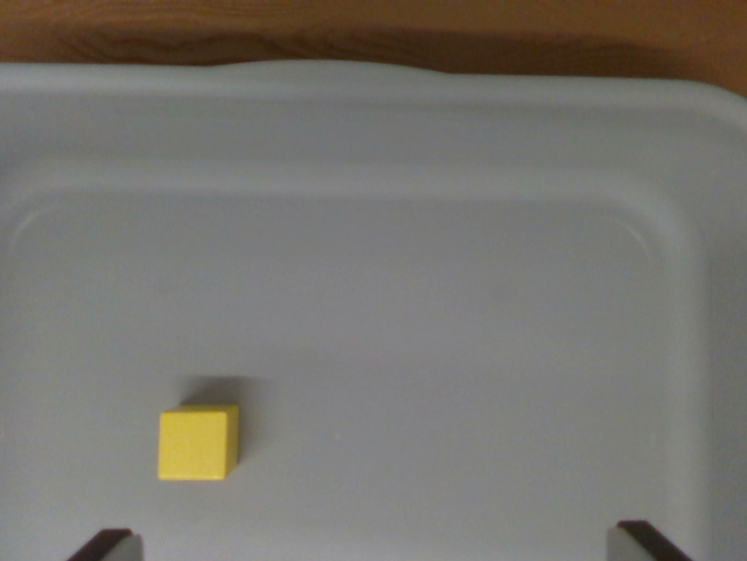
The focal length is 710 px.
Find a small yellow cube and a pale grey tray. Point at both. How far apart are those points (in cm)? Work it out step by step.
Small yellow cube: pixel (199, 444), depth: about 46.1 cm
Pale grey tray: pixel (385, 129), depth: about 51.4 cm
Gap across the image: about 24.7 cm
Depth gap = 51.4 - 46.1 = 5.3 cm
Straight-line distance = sqrt(gap across the image^2 + depth gap^2) = sqrt(24.7^2 + 5.3^2) = 25.3 cm
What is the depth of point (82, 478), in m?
0.506
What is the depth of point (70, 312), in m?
0.513
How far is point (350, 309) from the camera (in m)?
0.518
